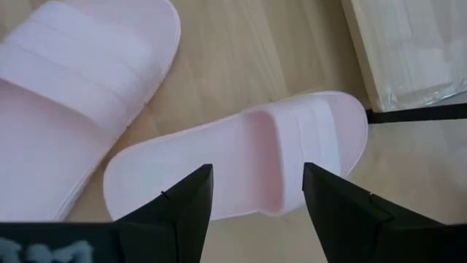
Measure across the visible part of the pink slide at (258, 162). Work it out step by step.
Real size ~ 25.4 cm
Edge pixels: (105, 201), (366, 136)
Apparent size = sqrt((366 - 105)**2 + (201 - 136)**2) = 269 px
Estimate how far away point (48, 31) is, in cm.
16.3
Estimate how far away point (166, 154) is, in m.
0.203
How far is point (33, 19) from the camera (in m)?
0.164
